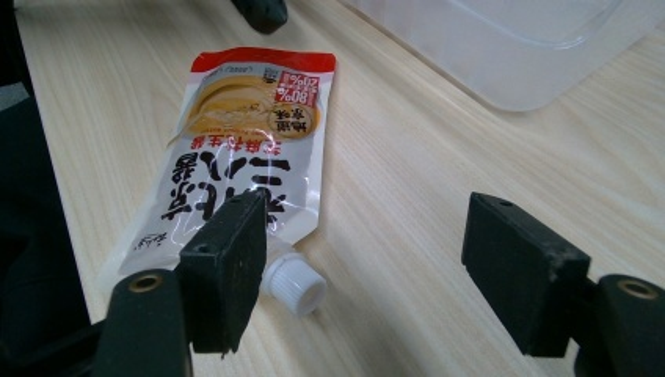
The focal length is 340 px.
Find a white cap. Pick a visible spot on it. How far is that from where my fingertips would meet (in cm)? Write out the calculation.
Where the fingertips would meet: pixel (359, 208), depth ≈ 11.2 cm
White cap: pixel (295, 286), depth ≈ 13.4 cm
Ahead = object depth − fingertip depth = 13.4 − 11.2 = 2.2 cm
Right of the fingertips ≈ -2.3 cm
Down from the fingertips ≈ 3.2 cm
Distance = √(ahead² + right² + down²) = √(2.2² + (-2.3)² + 3.2²) = 4.5 cm
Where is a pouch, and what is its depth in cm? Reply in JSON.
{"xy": [243, 142], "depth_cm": 17.4}
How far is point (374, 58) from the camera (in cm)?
22.3
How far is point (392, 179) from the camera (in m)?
0.17
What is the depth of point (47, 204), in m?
0.23
